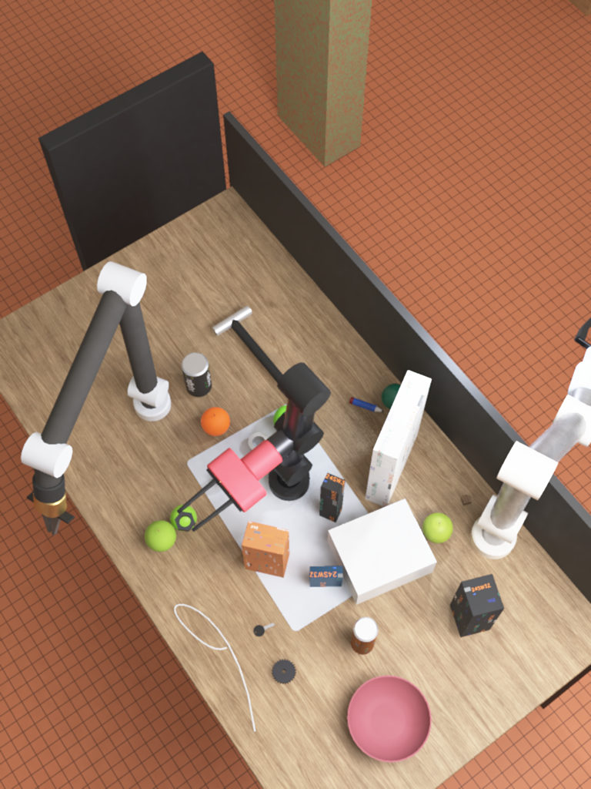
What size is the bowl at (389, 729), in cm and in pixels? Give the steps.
Physical size ≈ 17.6 cm
Edge pixels: (389, 676), (389, 761)
Size in pixels = 761 − 676 = 85 px
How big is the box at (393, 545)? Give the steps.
Physical size ≈ 19.8 cm
Edge pixels: (342, 567), (422, 533)
Size in pixels = √((422 − 342)² + (567 − 533)²) = 87 px
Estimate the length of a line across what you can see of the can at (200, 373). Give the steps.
Physical size ≈ 6.3 cm
Edge pixels: (184, 377), (210, 372)
Size in pixels = √((210 − 184)² + (377 − 372)²) = 26 px
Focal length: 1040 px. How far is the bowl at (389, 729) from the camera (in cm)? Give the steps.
Distance from the camera = focal length × physical size ÷ size in pixels = 1040 × 17.6 ÷ 85 = 215.3 cm
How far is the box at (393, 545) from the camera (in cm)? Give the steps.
Distance from the camera = focal length × physical size ÷ size in pixels = 1040 × 19.8 ÷ 87 = 236.7 cm
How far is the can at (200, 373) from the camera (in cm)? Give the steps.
Distance from the camera = focal length × physical size ÷ size in pixels = 1040 × 6.3 ÷ 26 = 252.0 cm
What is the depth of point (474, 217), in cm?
390.5
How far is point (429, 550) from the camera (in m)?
2.35
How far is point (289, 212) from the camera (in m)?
2.63
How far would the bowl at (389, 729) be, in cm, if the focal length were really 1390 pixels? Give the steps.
Distance from the camera = focal length × physical size ÷ size in pixels = 1390 × 17.6 ÷ 85 = 287.8 cm
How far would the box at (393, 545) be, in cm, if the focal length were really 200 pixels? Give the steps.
Distance from the camera = focal length × physical size ÷ size in pixels = 200 × 19.8 ÷ 87 = 45.5 cm
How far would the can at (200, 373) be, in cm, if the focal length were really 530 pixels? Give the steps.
Distance from the camera = focal length × physical size ÷ size in pixels = 530 × 6.3 ÷ 26 = 128.4 cm
